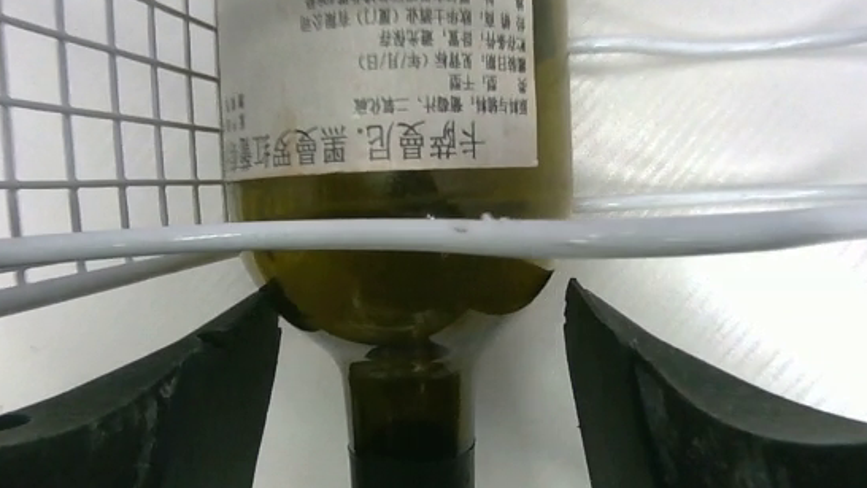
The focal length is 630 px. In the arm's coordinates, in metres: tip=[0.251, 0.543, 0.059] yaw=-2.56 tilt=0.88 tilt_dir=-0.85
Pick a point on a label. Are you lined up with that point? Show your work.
Label: at (377, 53)
Going straight down, the gripper lands at: (421, 306)
Gap right in the image ≈ 0.006 m (measured parallel to the ground, though from here the point appears left of the landing spot)
Gap up in the image ≈ 0.045 m
Image right, in the arm's axes = (cos(yaw), sin(yaw)) = (cos(-2.56), sin(-2.56)) = (-0.836, -0.549)
Image up, in the arm's axes = (-sin(yaw), cos(yaw)) = (0.549, -0.836)
Move = gap right × image right + gap up × image up = 0.006 × (-0.836, -0.549) + 0.045 × (0.549, -0.836) = (0.020, -0.041) m
New position = tip + move = (0.251, 0.543) + (0.020, -0.041) = (0.271, 0.502) m
Distance to move = √(0.020² + (-0.041)²) = 0.046 m
Lined up (within 0.02 m)? 0.046 ≥ 0.02, so no
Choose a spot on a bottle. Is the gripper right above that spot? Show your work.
Bottle: at (396, 78)
Going straight down, the gripper lands at: (421, 306)
Gap right in the image ≈ 0.008 m (measured parallel to the ground, though from here the point appears left of the landing spot)
Gap up in the image ≈ 0.041 m
Image right, in the arm's axes = (cos(yaw), sin(yaw)) = (cos(-2.56), sin(-2.56)) = (-0.836, -0.549)
Image up, in the arm's axes = (-sin(yaw), cos(yaw)) = (0.549, -0.836)
Move = gap right × image right + gap up × image up = 0.008 × (-0.836, -0.549) + 0.041 × (0.549, -0.836) = (0.016, -0.039) m
New position = tip + move = (0.251, 0.543) + (0.016, -0.039) = (0.267, 0.504) m
Distance to move = √(0.016² + (-0.039)²) = 0.042 m
Lined up (within 0.02 m)? 0.042 ≥ 0.02, so no
